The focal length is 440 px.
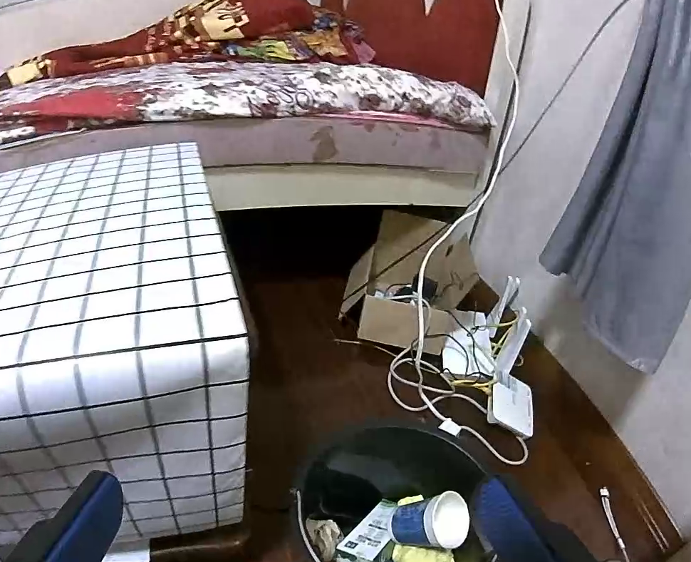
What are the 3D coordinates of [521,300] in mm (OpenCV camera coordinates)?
(442, 37, 1039)

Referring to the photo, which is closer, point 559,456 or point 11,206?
point 11,206

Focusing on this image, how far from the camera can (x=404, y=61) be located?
129.2 cm

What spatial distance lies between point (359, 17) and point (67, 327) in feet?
5.563

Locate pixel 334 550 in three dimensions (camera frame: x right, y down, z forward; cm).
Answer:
(-0.7, 32.6, 46.4)

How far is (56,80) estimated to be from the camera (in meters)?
1.052

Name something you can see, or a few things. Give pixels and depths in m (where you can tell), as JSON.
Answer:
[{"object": "small carton", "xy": [364, 538], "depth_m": 0.478}, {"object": "bed", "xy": [225, 99], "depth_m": 0.757}, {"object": "cardboard box", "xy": [403, 292]}, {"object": "black trash bin", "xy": [325, 484], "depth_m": 0.497}, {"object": "blue paper cup", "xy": [432, 520], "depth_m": 0.429}, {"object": "grey curtain", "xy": [645, 142], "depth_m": 0.532}]

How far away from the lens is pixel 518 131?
990mm

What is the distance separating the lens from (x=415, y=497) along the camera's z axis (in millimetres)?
534

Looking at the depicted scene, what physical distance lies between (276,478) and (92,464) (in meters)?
0.413

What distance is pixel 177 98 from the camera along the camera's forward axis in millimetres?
726

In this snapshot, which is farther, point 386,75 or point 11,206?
point 386,75

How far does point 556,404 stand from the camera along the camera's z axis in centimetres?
89.2

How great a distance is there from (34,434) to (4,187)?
1.558 feet

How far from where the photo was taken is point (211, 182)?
825 mm

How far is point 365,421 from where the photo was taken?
19.41 inches

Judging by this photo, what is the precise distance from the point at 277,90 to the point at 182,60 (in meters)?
0.802

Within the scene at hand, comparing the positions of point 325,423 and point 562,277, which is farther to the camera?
point 562,277
